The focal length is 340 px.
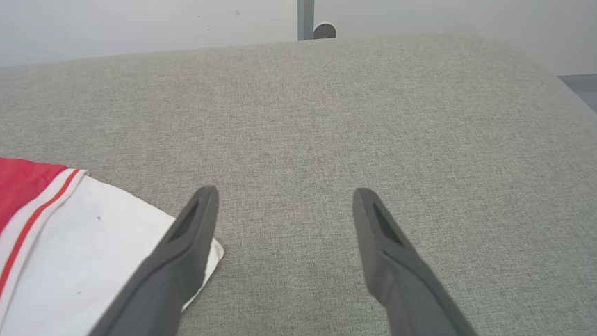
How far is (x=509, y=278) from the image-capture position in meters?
0.206

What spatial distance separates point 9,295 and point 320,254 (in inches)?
6.76

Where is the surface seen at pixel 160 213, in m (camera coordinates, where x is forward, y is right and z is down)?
(0.218, -0.088, 0.029)

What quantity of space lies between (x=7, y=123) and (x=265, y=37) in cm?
40.3

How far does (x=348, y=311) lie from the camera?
19.0cm

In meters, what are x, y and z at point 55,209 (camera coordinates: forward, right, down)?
(0.215, -0.157, 0.027)

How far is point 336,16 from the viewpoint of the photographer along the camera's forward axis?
64.4cm

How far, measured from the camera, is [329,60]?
350mm

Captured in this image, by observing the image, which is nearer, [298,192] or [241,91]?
[298,192]

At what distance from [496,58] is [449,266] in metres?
0.278

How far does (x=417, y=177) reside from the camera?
0.248 m

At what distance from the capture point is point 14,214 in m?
0.204

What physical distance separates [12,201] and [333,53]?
0.304 m

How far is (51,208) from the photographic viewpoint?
213 millimetres

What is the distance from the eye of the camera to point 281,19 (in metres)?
0.559

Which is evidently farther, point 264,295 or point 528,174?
point 528,174

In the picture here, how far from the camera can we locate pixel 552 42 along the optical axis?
0.758 m

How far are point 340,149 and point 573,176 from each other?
0.568 feet

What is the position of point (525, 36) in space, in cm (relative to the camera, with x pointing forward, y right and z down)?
(73.6, 48.9, -28.3)

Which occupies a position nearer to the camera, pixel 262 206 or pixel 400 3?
pixel 262 206

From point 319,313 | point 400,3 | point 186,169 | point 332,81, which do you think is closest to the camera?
point 319,313

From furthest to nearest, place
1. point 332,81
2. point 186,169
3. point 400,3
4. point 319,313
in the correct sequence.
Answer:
point 400,3, point 332,81, point 186,169, point 319,313
